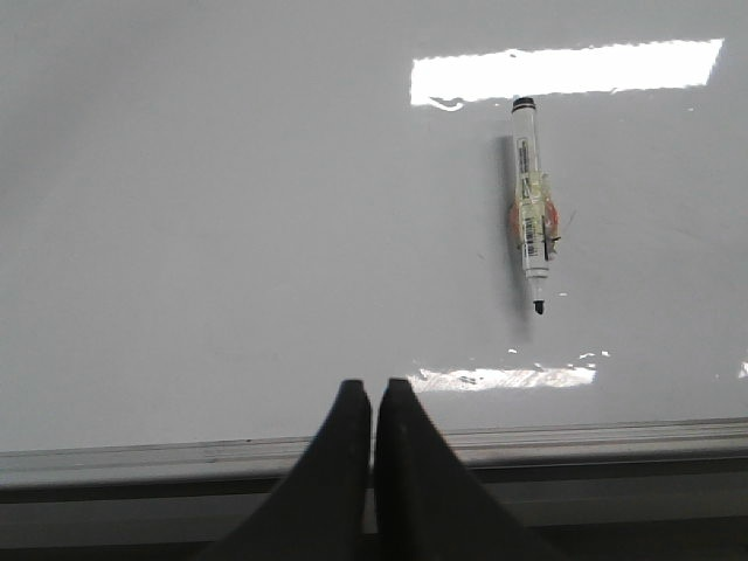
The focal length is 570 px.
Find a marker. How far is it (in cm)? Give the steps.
Position in the image: (535, 216)
Edges: (513, 105), (546, 278)
Span in the image = sqrt((546 - 513)^2 + (278 - 105)^2) = 176 px
Real span: about 11.4 cm
Depth = focal length * real span / span in the image = 570 * 11.4 / 176 = 36.9 cm
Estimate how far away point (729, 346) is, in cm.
34.7
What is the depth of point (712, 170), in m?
0.379
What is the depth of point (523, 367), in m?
0.341
